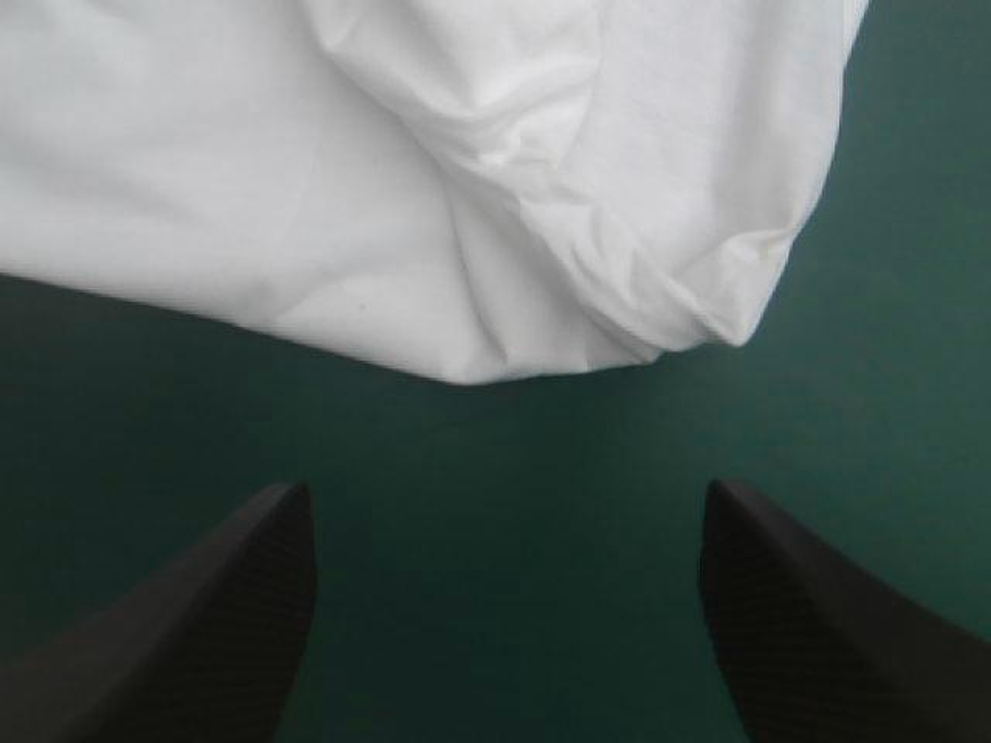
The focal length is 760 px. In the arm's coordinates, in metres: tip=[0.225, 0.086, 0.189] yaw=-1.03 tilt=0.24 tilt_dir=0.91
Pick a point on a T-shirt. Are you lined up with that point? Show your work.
T-shirt: pixel (511, 200)
Spot straight below the gripper: (529, 388)
Error right in the picture ≈ -0.008 m
Error up in the picture ≈ 0.057 m
Picture right, in the arm's axes = (cos(yaw), sin(yaw)) = (cos(-1.03), sin(-1.03)) = (0.515, -0.857)
Picture up, in the arm's axes = (-sin(yaw), cos(yaw)) = (0.857, 0.515)
Move = error right × picture right + error up × picture up = -0.008 × (0.515, -0.857) + 0.057 × (0.857, 0.515) = (0.045, 0.036) m
Goal = tip + move = (0.225, 0.086) + (0.045, 0.036) = (0.270, 0.122) m
Distance to move = √(0.045² + 0.036²) = 0.058 m
Lined up (within 0.02 m)? 0.058 ≥ 0.02, so no
